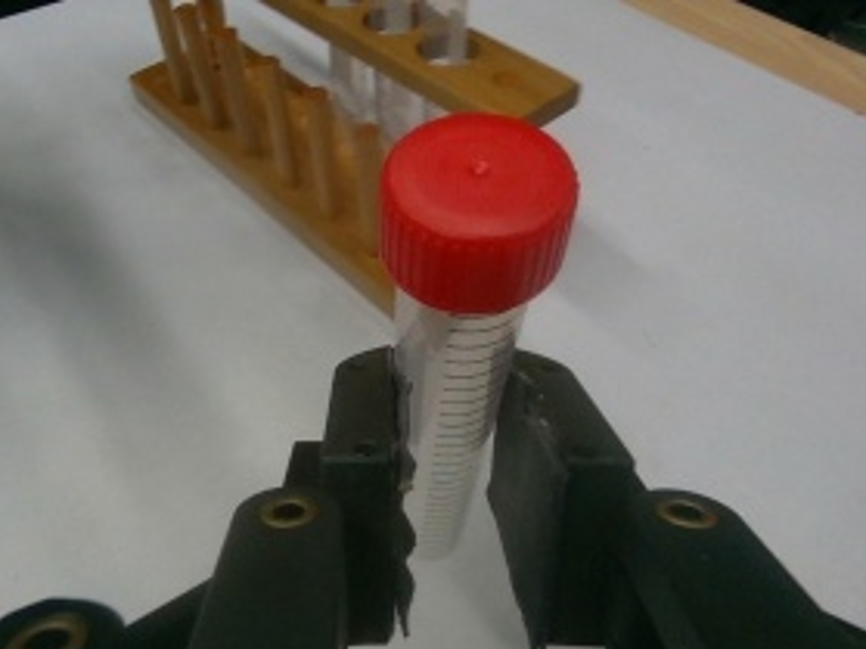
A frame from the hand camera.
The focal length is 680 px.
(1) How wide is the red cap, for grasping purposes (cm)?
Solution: My estimate is 1.6 cm.
